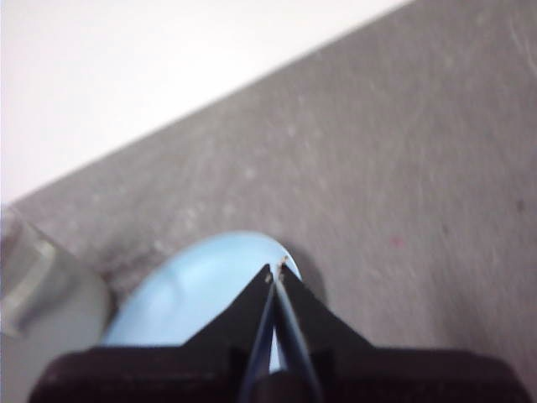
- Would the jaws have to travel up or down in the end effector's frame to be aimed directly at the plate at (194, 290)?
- down
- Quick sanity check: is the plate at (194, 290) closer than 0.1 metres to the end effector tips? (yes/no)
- no
